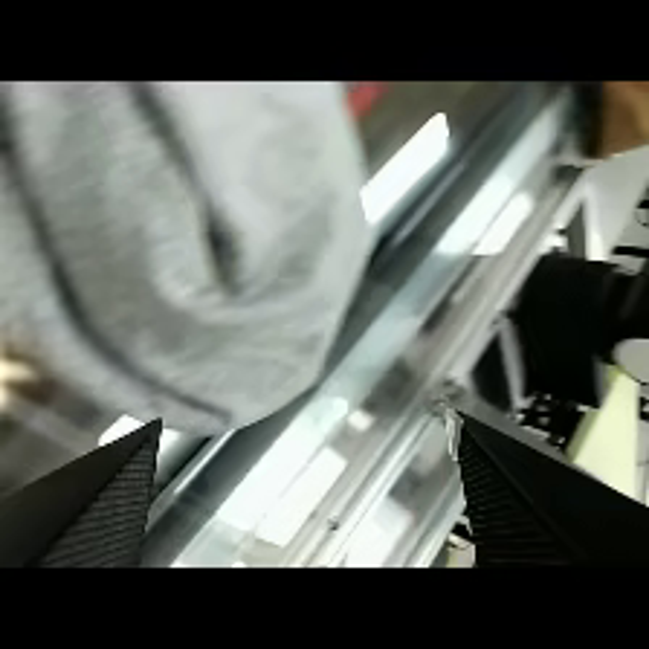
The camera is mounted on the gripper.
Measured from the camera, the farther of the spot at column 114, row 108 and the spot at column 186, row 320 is the spot at column 186, row 320.
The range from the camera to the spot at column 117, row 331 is 0.33 meters.
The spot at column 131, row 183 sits 0.32 meters from the camera.
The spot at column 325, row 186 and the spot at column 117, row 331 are 0.17 meters apart.
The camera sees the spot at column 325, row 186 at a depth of 0.43 meters.
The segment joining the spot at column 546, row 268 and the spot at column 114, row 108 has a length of 0.45 meters.
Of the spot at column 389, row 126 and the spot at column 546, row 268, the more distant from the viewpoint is the spot at column 546, row 268.
